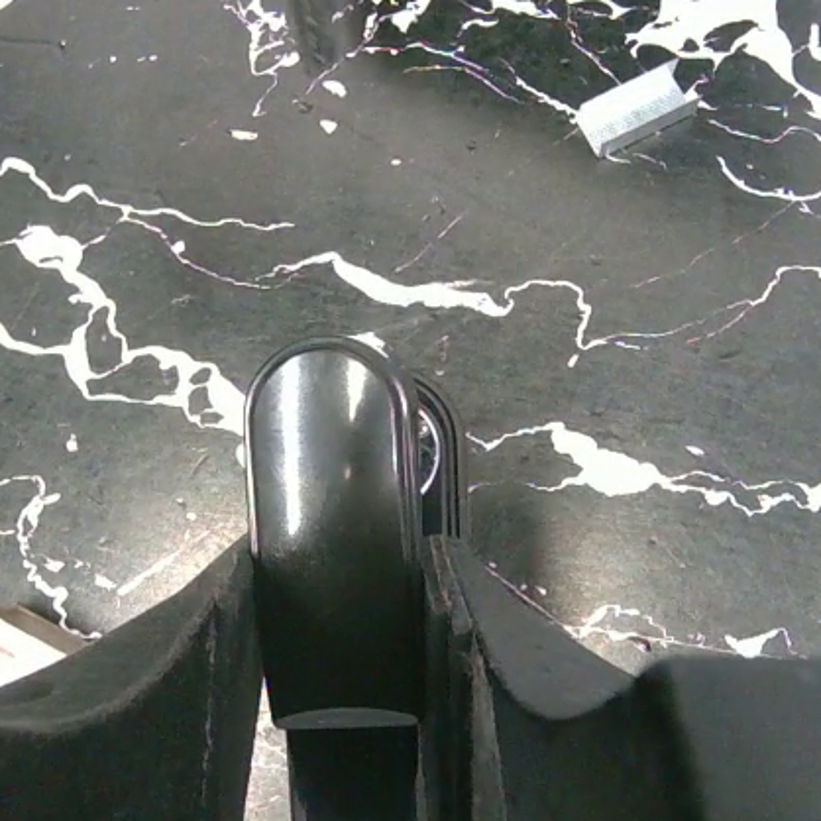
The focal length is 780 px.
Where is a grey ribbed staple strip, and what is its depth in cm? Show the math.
Position in the image: (635, 110)
Opposite edges: (583, 135), (678, 88)
Apparent size = √((678 − 583)² + (135 − 88)²) = 106 px
Actual size ≈ 2.7 cm
Depth = focal length × actual size / apparent size = 780 × 2.7 / 106 = 19.9 cm
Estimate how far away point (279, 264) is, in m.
0.209
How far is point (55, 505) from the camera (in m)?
0.204
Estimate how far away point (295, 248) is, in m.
0.209
